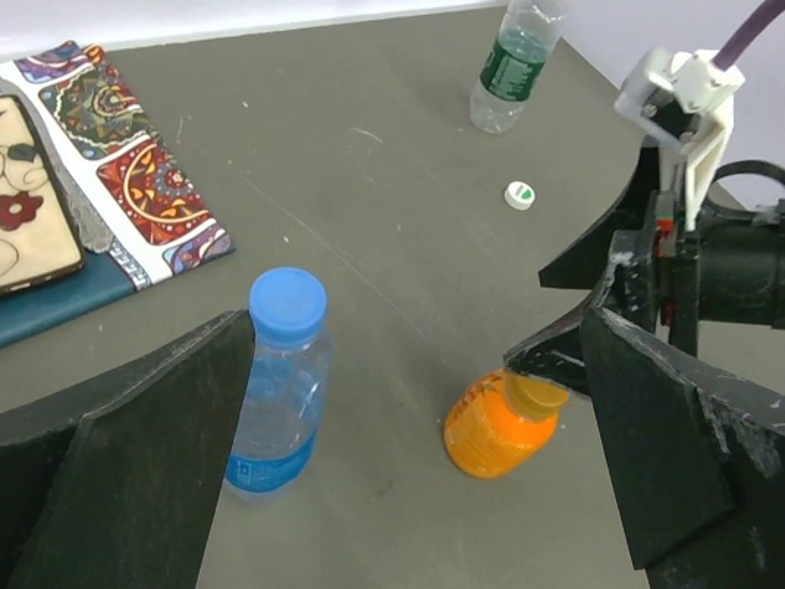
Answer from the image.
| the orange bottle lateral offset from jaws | right: 0.06 meters |
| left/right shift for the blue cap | left: 0.05 meters |
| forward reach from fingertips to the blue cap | 0.05 meters |
